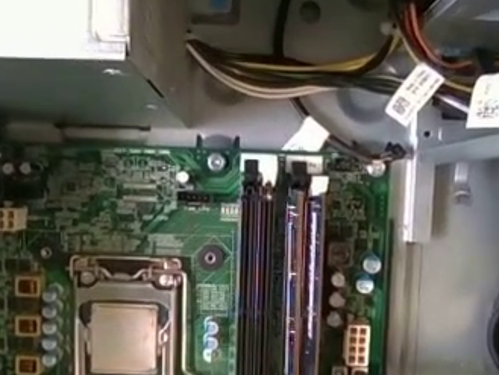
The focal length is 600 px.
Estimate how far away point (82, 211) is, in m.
0.272
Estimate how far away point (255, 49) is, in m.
0.275
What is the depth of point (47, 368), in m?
0.277
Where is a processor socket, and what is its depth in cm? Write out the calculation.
Position in the image: (131, 299)
Edges: (76, 329), (183, 332)
Span in pixels = √((183 - 76)² + (332 - 329)²) = 107 px
Physical span ≈ 4.8 cm
Distance = focal length · physical span / span in pixels = 600 · 4.8 / 107 = 26.9 cm
